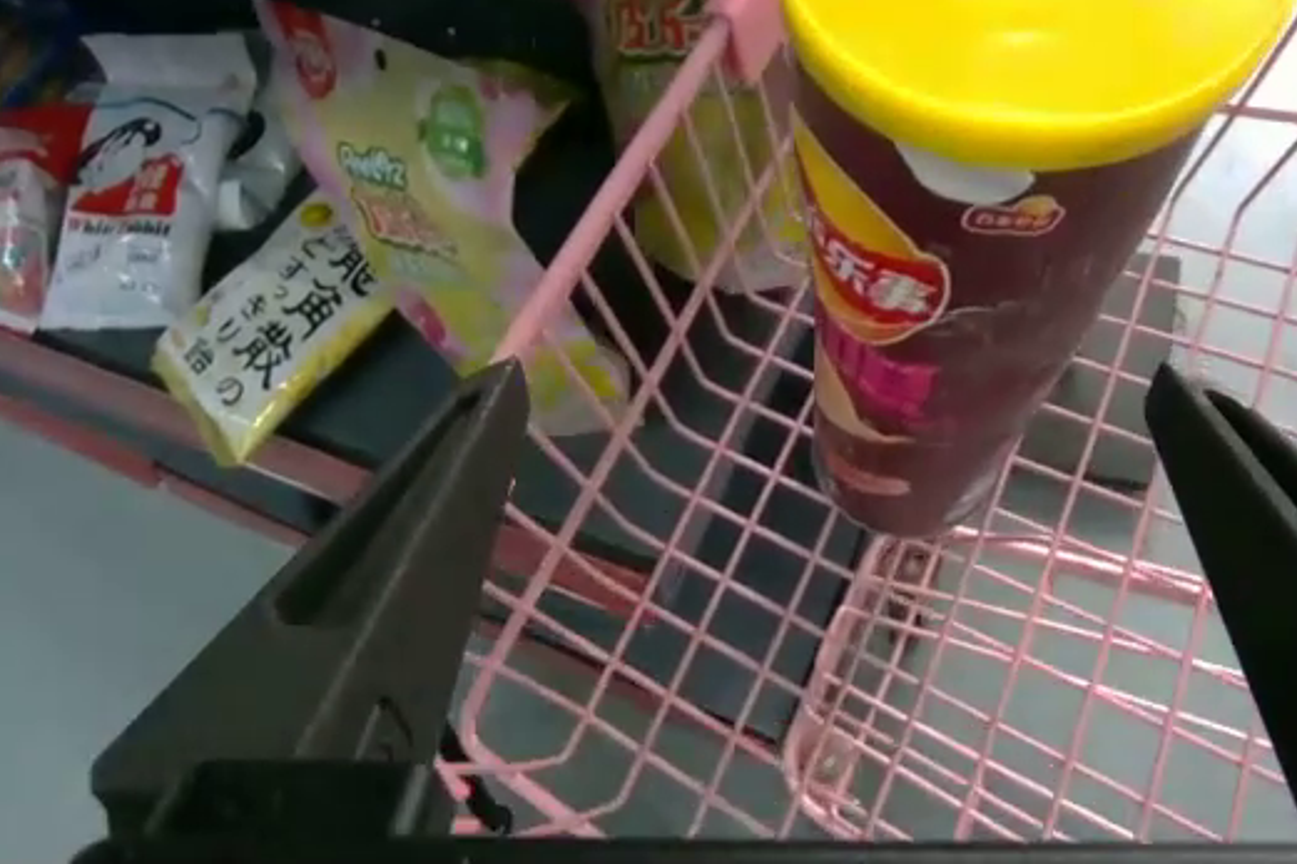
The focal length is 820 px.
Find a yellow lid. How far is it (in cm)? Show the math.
Pixel: (1041, 68)
Endpoints: (807, 68), (1253, 68)
Size in pixels = 1253 - 807 = 446 px
True size ≈ 5.6 cm
Distance from the camera = focal length × true size / size in pixels = 820 × 5.6 / 446 = 10.3 cm
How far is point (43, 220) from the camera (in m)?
0.579
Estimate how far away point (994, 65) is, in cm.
10.1
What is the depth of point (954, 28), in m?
0.103
